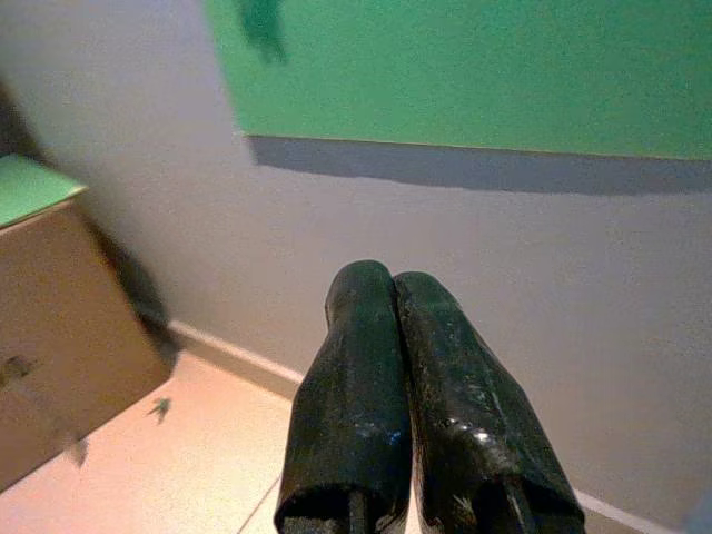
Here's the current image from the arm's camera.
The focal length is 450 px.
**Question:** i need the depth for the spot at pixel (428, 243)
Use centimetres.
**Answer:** roughly 53.8 cm

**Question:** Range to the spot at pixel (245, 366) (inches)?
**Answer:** roughly 39.7 in

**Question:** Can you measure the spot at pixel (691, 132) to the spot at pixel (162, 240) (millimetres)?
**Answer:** roughly 855 mm

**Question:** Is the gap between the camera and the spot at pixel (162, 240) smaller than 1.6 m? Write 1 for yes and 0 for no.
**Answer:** 1

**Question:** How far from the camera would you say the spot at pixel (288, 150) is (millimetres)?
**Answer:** roughly 560 mm

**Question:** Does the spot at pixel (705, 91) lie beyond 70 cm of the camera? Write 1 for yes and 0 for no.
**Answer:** 0

